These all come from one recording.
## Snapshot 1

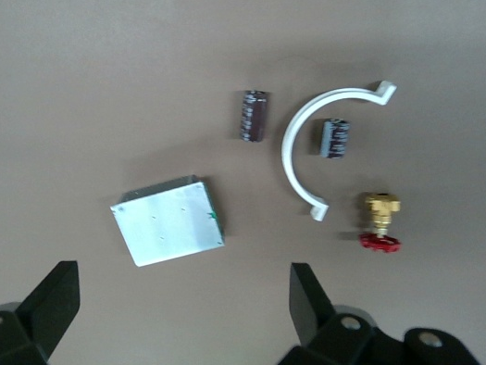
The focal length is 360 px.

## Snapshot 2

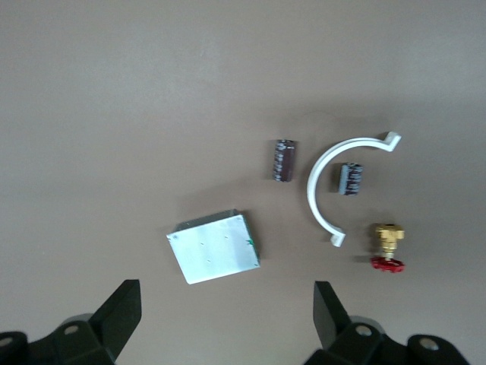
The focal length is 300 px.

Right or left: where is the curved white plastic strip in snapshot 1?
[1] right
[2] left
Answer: 1
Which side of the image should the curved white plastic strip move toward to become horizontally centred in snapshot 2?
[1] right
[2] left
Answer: 2
